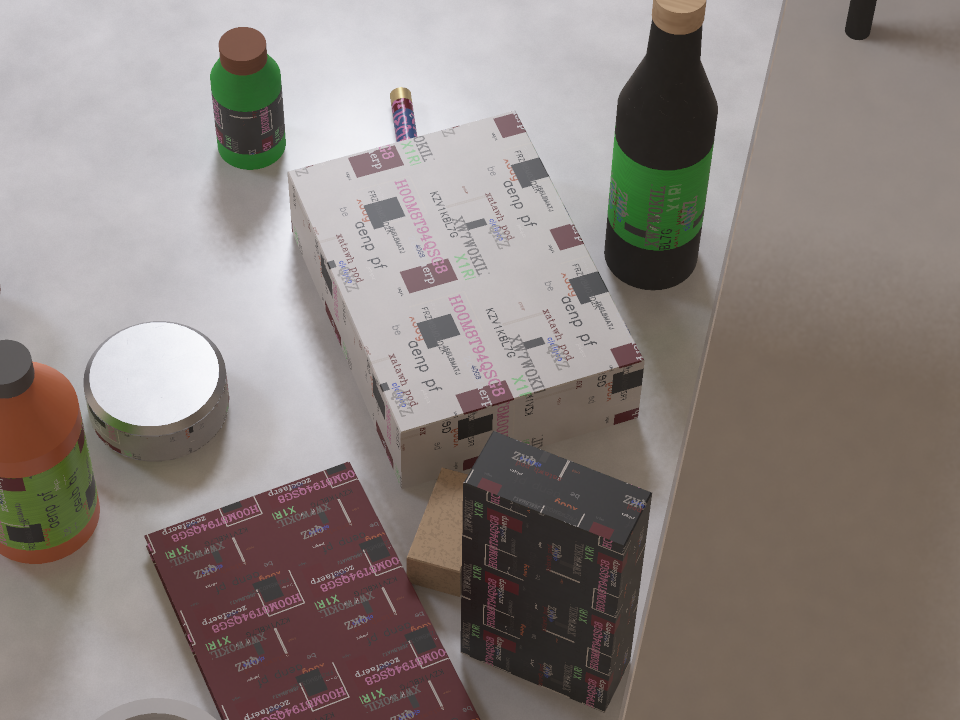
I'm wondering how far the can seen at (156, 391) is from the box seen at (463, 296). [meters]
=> 0.19
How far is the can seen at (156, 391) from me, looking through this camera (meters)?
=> 1.41
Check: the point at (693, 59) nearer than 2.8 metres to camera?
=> yep
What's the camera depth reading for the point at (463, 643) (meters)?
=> 1.33
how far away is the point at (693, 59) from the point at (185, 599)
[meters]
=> 0.42
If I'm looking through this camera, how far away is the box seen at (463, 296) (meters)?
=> 1.42
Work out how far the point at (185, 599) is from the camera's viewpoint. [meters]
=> 1.35
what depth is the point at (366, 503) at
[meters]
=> 1.39
